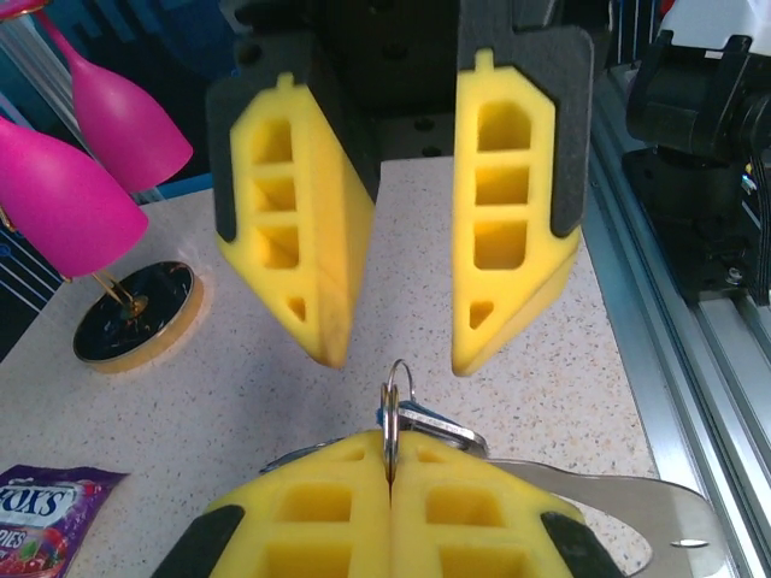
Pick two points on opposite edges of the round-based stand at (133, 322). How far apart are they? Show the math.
True span ≈ 14.5 cm
Edge pixels: (86, 361), (193, 274)
Span in the image = sqrt((193 - 86)^2 + (361 - 274)^2) = 138 px
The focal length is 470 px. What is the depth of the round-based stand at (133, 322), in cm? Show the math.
Depth = focal length * true span / span in the image = 470 * 14.5 / 138 = 49.4 cm
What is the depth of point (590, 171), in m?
0.494
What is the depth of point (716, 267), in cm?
35.5
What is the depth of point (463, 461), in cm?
7.7
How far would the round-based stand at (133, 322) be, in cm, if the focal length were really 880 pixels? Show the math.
Depth = focal length * true span / span in the image = 880 * 14.5 / 138 = 92.5 cm
